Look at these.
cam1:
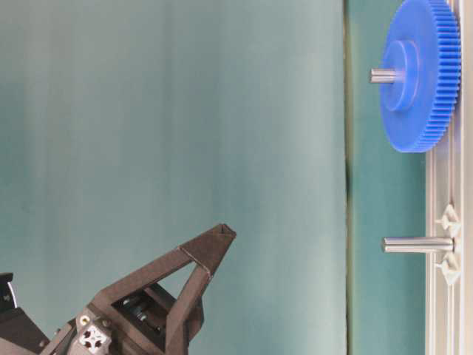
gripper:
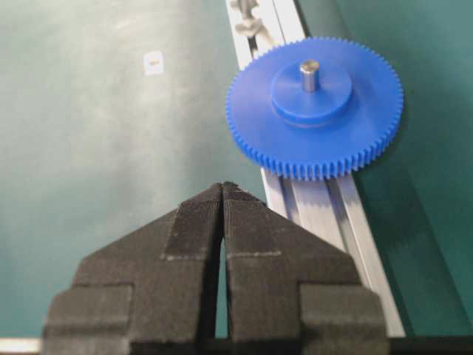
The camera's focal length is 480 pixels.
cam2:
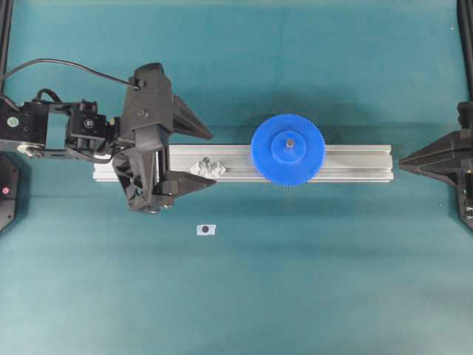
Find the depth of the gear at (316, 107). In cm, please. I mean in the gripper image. 30.9 cm
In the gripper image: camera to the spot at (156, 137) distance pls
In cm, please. 40.5 cm
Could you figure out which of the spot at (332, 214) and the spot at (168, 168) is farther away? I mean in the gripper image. The spot at (168, 168)
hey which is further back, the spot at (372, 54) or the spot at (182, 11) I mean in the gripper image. The spot at (182, 11)
